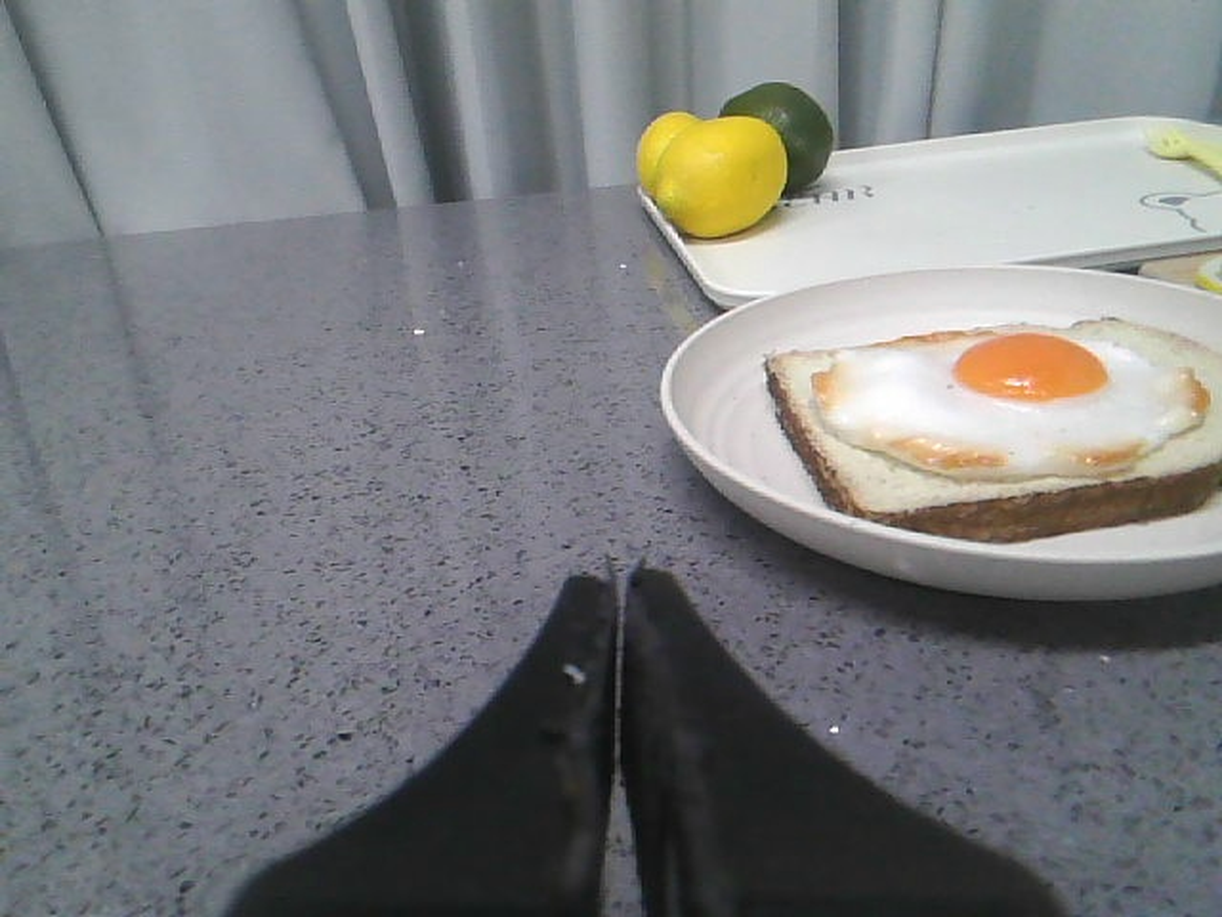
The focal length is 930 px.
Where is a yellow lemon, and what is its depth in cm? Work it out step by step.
Location: (718, 176)
Edges: (655, 177), (785, 177)
Apparent span = 785 - 655 = 130 px
Actual span: about 7.3 cm
Distance from the camera = focal length * actual span / apparent span = 930 * 7.3 / 130 = 52.2 cm
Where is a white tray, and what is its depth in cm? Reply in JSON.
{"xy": [1075, 195], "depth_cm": 53.6}
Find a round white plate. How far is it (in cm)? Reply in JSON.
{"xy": [715, 392], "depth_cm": 32.1}
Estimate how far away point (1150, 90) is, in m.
0.714
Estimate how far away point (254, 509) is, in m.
0.304
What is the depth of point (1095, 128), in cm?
64.2
